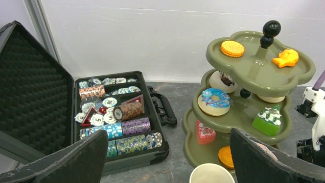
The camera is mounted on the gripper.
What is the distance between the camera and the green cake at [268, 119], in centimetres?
Roughly 40.9 centimetres.
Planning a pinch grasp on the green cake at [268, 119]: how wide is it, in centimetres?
Roughly 4.4 centimetres.
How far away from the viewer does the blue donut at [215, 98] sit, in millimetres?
Roughly 452 millimetres.
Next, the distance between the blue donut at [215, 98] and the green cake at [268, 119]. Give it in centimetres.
Roughly 11.2 centimetres.
